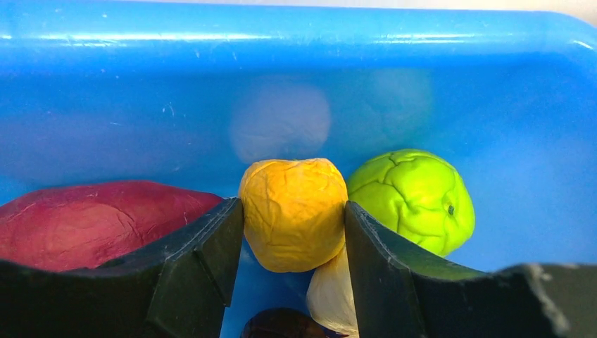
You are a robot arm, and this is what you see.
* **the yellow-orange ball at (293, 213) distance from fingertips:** 0.8 inches
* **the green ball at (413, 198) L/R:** Right
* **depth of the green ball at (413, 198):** 5.8 inches
